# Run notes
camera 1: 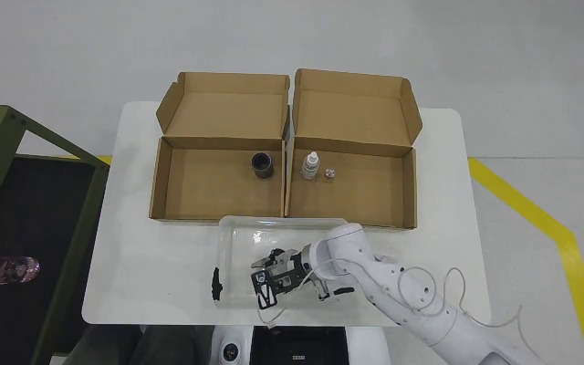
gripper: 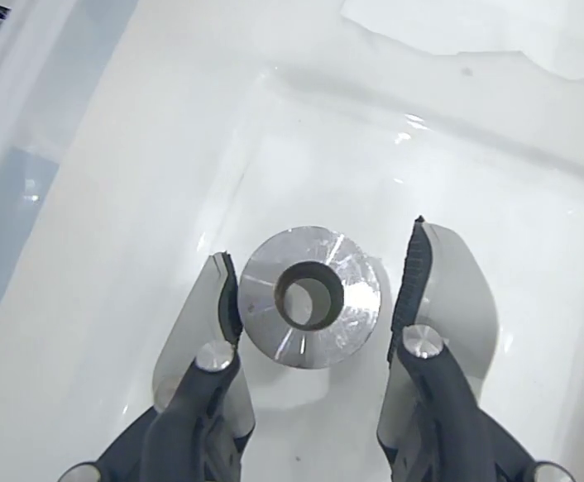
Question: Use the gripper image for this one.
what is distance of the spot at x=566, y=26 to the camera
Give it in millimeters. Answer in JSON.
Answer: {"value_mm": 101}

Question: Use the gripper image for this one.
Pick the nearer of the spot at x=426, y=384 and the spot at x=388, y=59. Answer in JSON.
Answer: {"value": "spot at x=426, y=384"}

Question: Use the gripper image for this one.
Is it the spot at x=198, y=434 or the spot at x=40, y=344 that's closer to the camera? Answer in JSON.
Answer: {"value": "spot at x=198, y=434"}

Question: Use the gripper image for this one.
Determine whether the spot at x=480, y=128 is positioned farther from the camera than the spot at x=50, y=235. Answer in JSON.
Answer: {"value": true}

